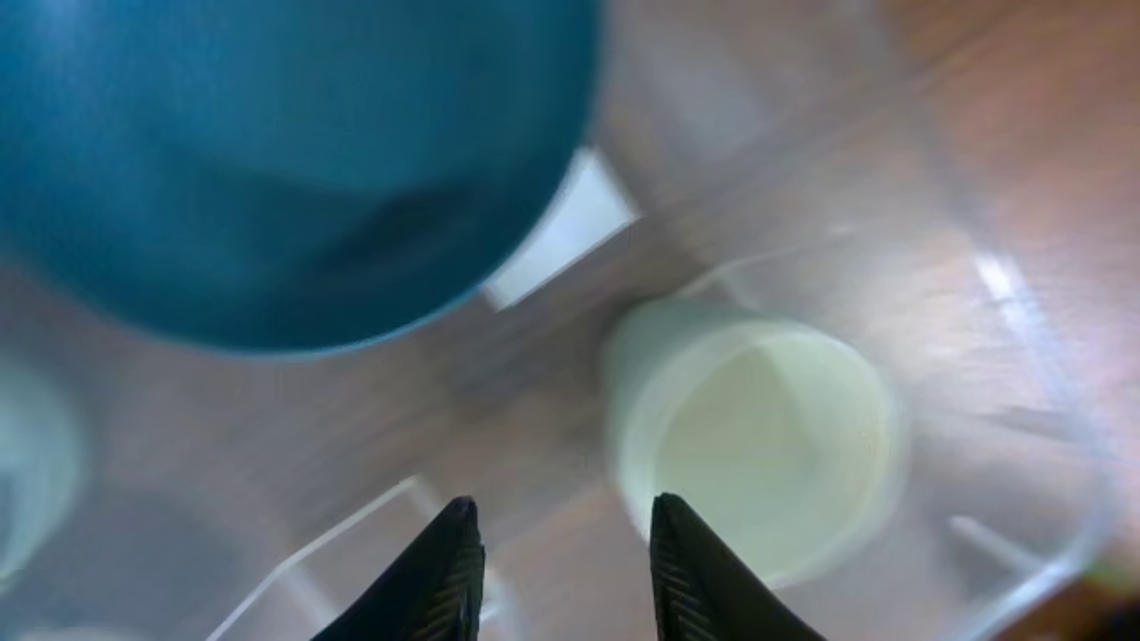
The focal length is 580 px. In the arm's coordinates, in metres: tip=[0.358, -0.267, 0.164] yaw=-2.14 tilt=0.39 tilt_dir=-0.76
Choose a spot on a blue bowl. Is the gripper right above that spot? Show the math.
Blue bowl: pixel (271, 193)
Going straight down, the gripper lands at: (540, 368)
Error right in the image ≈ -0.106 m
Error up in the image ≈ 0.073 m
Image right, in the arm's axes = (cos(yaw), sin(yaw)) = (cos(-2.14), sin(-2.14)) = (-0.539, -0.842)
Image up, in the arm's axes = (-sin(yaw), cos(yaw)) = (0.842, -0.539)
Move = error right × image right + error up × image up = -0.106 × (-0.539, -0.842) + 0.073 × (0.842, -0.539) = (0.119, 0.050) m
New position = tip + move = (0.358, -0.267) + (0.119, 0.050) = (0.477, -0.217) m
Length of the move = √(0.119² + 0.050²) = 0.129 m
Lined up (within 0.02 m)? 0.129 ≥ 0.02, so no
